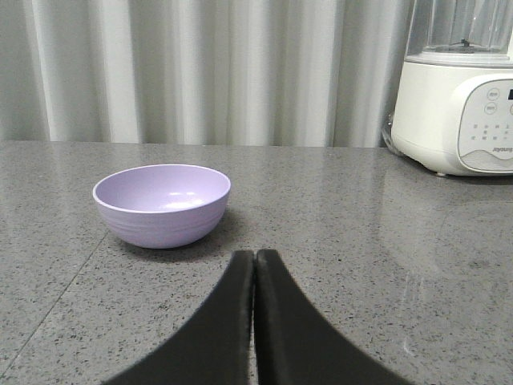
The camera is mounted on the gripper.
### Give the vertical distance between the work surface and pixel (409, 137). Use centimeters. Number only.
5.1

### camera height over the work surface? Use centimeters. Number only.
20.0

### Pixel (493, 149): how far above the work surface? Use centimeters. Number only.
5.6

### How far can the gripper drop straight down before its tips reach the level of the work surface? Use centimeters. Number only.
13.1

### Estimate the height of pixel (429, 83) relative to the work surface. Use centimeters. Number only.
14.0

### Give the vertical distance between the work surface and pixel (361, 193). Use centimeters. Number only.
0.0

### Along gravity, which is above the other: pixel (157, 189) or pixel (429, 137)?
pixel (429, 137)

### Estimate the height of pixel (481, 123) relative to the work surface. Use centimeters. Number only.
9.3

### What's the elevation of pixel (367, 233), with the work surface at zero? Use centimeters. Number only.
0.0

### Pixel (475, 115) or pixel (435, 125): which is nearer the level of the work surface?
pixel (435, 125)

